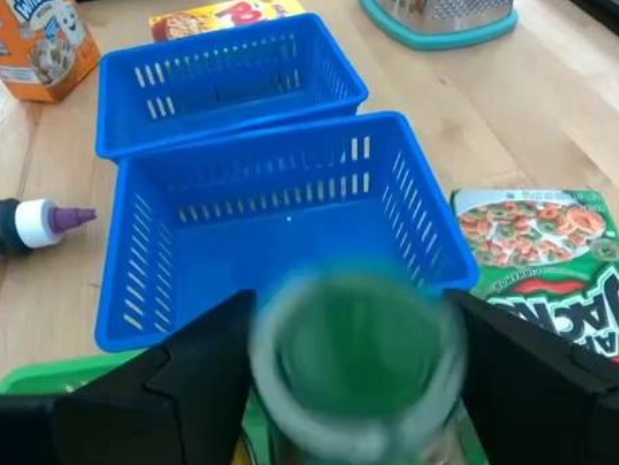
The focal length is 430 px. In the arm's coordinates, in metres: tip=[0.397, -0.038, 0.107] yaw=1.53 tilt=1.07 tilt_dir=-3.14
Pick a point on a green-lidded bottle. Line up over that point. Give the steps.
Green-lidded bottle: pixel (359, 356)
Where the gripper would land: (351, 433)
Error right in the picture ≈ 0.001 m
Error up in the picture ≈ -0.020 m, ignoring height (the point only appears above the landing spot because of the viewpoint)
Picture right, in the arm's axes = (cos(yaw), sin(yaw)) = (cos(1.53), sin(1.53)) = (0.041, 0.999)
Picture up, in the arm's axes = (-sin(yaw), cos(yaw)) = (-0.999, 0.041)
Move = error right × picture right + error up × picture up = 0.001 × (0.041, 0.999) + (-0.020) × (-0.999, 0.041) = (0.020, 0.000) m
Goal = tip + move = (0.397, -0.038) + (0.020, 0.000) = (0.417, -0.038) m
Length of the move = √(0.020² + 0.000²) = 0.02000 m
Lined up before moving (within 0.02 m)? 0.02000 ≥ 0.02, so no
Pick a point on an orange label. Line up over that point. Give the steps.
Orange label: pixel (24, 26)
Where the gripper would land: (351, 433)
Error right in the picture ≈ -0.221 m
Error up in the picture ≈ 0.263 m
Picture right, in the arm's axes = (cos(yaw), sin(yaw)) = (cos(1.53), sin(1.53)) = (0.041, 0.999)
Picture up, in the arm's axes = (-sin(yaw), cos(yaw)) = (-0.999, 0.041)
Move = error right × picture right + error up × picture up = -0.221 × (0.041, 0.999) + 0.263 × (-0.999, 0.041) = (-0.272, -0.210) m
Goal = tip + move = (0.397, -0.038) + (-0.272, -0.210) = (0.125, -0.248) m
Length of the move = √((-0.272)² + (-0.210)²) = 0.344 m
Lined up before moving (within 0.02 m)? 0.344 ≥ 0.02, so no
